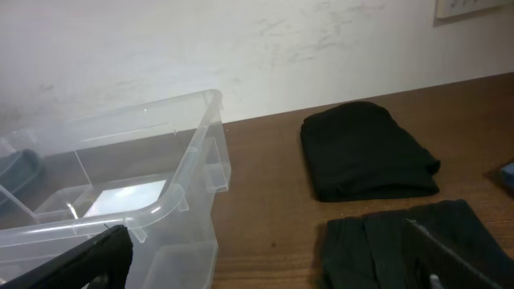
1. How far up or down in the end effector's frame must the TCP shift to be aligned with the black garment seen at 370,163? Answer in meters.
down 0.094
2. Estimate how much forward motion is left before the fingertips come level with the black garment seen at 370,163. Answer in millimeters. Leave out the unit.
229
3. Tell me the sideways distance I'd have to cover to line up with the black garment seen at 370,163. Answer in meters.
right 0.150
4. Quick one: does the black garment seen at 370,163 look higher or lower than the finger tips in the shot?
higher
